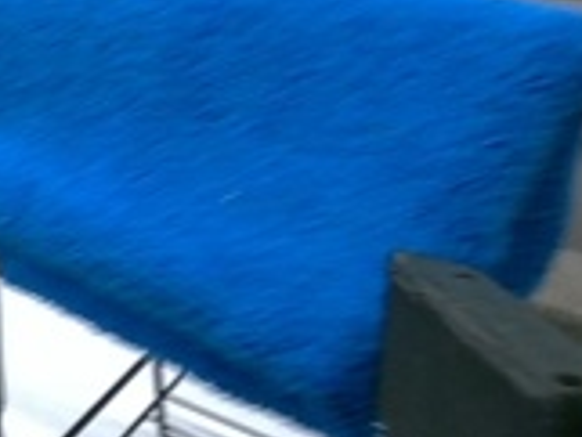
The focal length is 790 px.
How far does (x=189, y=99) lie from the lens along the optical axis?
0.526 feet

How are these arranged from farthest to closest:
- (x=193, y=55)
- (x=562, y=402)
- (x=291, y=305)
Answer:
(x=193, y=55) > (x=291, y=305) > (x=562, y=402)

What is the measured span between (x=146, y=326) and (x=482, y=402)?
0.088 meters

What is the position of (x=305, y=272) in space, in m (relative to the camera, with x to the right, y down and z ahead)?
(0.002, 0.010, 0.143)

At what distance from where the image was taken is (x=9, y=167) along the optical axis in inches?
6.81

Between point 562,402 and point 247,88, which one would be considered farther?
point 247,88

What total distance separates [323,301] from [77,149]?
0.216 ft

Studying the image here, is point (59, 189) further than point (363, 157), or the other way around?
point (59, 189)

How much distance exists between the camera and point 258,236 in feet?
0.487

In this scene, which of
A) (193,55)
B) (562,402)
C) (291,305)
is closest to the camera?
(562,402)

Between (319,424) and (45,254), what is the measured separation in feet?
0.232

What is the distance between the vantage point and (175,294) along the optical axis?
0.149 meters

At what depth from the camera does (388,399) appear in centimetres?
10.0

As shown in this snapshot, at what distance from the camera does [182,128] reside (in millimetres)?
160

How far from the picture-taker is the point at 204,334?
0.145m

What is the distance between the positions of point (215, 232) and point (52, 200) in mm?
40

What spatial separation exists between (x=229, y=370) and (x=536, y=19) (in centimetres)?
7.9

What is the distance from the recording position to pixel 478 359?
0.264ft

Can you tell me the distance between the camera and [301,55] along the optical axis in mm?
154

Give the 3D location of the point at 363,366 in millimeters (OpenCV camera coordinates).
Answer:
(10, 22, 119)

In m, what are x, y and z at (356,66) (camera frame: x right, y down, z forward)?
(0.011, -0.027, 0.150)

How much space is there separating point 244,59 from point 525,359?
0.096m

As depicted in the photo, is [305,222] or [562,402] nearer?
[562,402]
